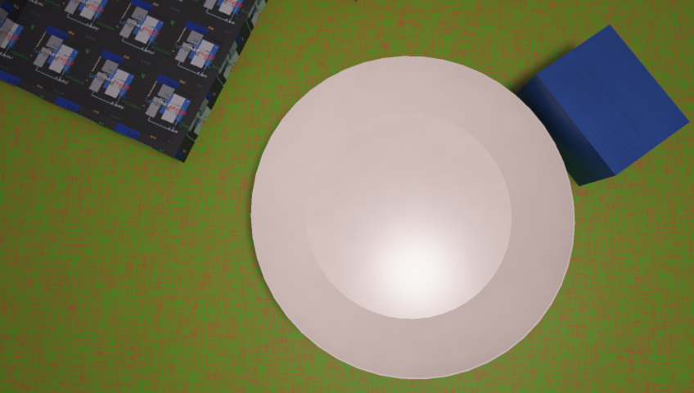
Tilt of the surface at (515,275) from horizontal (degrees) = 29°
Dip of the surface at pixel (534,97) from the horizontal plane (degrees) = 90°
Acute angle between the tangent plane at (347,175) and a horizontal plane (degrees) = 0°
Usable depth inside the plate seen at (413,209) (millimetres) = 25 mm
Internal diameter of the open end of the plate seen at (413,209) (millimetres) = 265 mm
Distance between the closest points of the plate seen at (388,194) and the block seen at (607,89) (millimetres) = 8 mm
